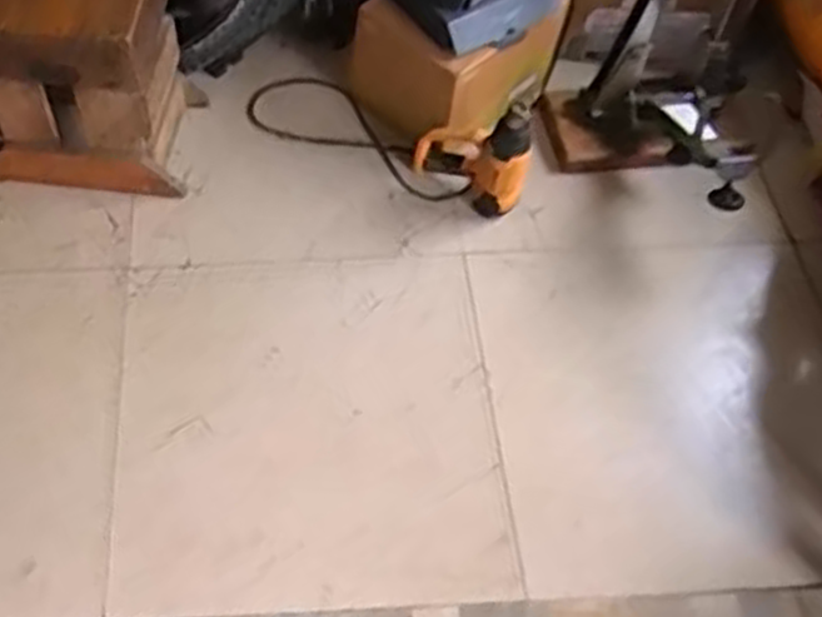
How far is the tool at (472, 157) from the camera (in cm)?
176.1
